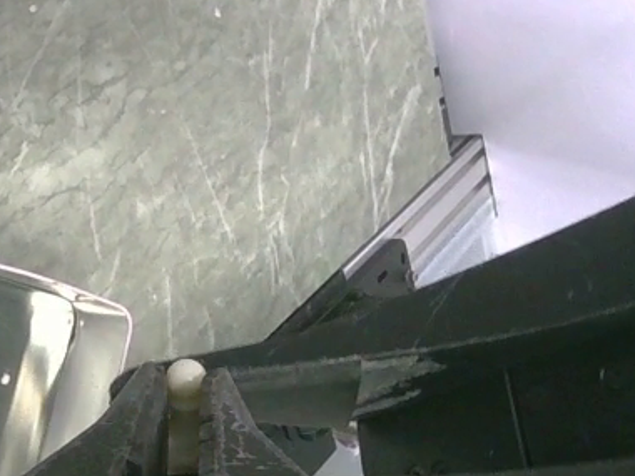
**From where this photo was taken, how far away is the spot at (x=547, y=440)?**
15.7 centimeters.

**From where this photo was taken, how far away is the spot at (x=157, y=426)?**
10.5 centimeters.

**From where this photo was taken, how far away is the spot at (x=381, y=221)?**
62.4 centimeters.

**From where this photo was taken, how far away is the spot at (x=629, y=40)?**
64.8 centimeters.

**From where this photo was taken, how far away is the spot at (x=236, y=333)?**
47.8 centimeters.

